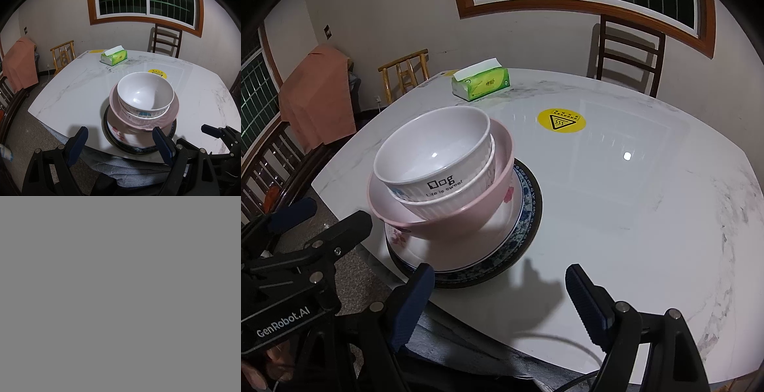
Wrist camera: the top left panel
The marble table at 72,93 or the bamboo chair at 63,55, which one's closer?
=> The marble table is the nearer one.
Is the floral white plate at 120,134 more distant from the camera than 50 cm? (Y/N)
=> N.
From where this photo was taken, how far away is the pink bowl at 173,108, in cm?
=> It's 16.8 cm away.
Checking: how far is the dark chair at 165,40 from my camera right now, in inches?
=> Looks like 35.5 in.
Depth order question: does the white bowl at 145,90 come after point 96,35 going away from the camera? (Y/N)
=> N.
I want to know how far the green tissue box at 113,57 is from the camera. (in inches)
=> Looks like 17.7 in.
